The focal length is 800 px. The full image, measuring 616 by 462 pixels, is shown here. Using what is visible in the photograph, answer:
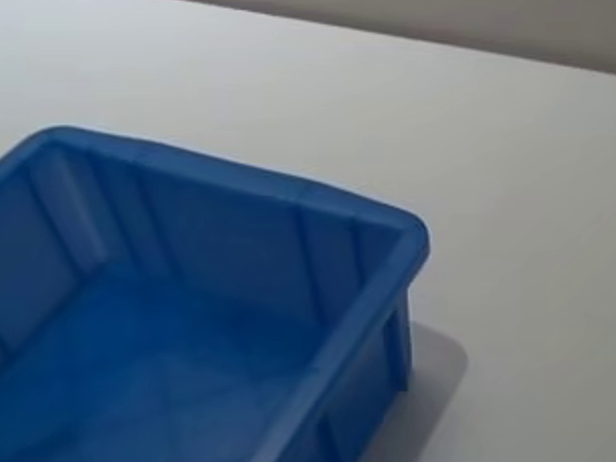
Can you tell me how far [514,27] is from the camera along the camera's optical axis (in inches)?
18.63

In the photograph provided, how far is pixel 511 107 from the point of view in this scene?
437 millimetres

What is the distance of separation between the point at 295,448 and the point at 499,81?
303mm

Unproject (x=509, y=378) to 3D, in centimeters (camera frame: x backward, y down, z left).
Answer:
(-30.4, 5.8, -8.0)

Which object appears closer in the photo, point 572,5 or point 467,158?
point 467,158

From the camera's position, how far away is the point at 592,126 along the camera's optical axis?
0.414m

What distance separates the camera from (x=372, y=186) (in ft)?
1.337

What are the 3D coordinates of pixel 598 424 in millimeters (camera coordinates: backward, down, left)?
(-281, 72, -108)

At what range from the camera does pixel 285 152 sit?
440 millimetres

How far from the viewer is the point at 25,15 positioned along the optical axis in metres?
0.602

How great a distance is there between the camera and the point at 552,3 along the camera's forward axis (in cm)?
45.0

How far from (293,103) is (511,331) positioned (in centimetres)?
21.1

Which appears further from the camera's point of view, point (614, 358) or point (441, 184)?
point (441, 184)

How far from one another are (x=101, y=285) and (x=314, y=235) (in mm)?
123

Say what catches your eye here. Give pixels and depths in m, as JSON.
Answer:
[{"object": "bright blue rectangular plastic box", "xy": [239, 188], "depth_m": 0.303}]

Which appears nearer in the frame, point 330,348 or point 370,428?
point 330,348

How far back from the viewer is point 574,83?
0.444 metres

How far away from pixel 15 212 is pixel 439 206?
0.615 feet
